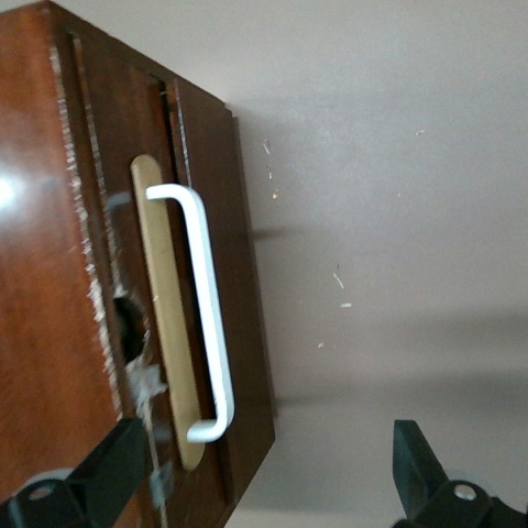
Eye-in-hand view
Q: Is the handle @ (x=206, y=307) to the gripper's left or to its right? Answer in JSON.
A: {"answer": "left"}
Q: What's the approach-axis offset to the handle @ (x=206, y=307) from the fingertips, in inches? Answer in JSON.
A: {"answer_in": 3.9}
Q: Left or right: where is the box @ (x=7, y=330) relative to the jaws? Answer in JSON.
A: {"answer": "left"}
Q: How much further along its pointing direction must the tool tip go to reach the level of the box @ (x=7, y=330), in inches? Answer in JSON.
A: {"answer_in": 3.0}
